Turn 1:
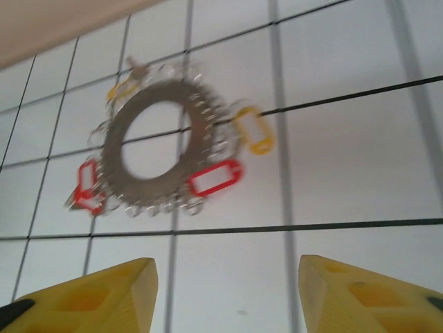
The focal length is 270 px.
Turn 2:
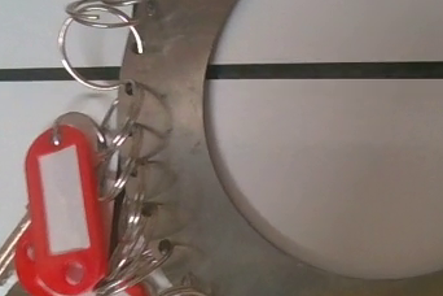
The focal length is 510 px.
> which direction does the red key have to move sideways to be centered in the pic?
Right
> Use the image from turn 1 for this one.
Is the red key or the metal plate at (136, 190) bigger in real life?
The metal plate
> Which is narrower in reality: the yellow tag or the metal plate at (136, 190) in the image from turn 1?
The yellow tag
